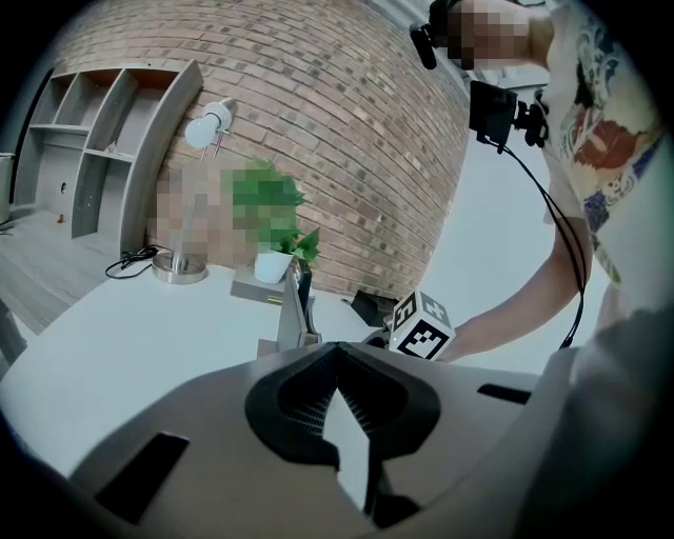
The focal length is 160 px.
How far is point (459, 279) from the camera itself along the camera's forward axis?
2.613 ft

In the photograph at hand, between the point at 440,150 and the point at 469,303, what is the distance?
0.91 metres

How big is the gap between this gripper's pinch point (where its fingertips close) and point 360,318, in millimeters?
498

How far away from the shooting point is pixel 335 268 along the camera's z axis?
0.69 meters

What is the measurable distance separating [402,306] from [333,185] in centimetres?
51.2

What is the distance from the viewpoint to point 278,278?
0.44 m

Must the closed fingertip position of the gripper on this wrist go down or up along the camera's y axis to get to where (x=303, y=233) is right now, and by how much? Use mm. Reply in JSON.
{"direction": "up", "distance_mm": 181}

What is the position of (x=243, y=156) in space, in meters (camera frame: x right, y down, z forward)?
(-0.295, -0.356, 0.407)

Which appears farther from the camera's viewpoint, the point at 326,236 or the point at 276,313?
the point at 326,236

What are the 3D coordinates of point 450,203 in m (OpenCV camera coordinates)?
(0.766, -0.427, 0.894)

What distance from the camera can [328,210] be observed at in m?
0.59

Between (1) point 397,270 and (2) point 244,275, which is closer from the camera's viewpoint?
(2) point 244,275

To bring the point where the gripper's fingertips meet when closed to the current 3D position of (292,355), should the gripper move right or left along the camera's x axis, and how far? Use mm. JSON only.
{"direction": "left", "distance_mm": 33}

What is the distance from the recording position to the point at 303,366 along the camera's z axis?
0.07 m

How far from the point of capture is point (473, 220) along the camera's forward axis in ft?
2.55

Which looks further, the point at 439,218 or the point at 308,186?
the point at 439,218

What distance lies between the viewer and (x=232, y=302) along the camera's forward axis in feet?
1.13

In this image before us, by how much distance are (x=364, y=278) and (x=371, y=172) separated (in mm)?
490

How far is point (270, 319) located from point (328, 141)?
2.029 feet

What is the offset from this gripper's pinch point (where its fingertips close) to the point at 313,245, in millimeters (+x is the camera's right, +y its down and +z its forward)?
(-69, -111, 313)

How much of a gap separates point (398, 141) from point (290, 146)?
505mm

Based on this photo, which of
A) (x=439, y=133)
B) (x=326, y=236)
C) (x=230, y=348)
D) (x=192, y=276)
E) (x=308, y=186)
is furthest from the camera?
(x=439, y=133)

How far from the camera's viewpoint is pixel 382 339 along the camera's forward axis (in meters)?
0.26

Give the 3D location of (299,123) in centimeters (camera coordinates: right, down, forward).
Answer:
(-12.6, -50.0, 43.5)

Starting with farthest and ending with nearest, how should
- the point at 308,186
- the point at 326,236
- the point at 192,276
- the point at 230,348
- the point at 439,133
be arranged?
1. the point at 439,133
2. the point at 326,236
3. the point at 308,186
4. the point at 192,276
5. the point at 230,348

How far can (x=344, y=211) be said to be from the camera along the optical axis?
2.031ft

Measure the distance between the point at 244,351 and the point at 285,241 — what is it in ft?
0.88
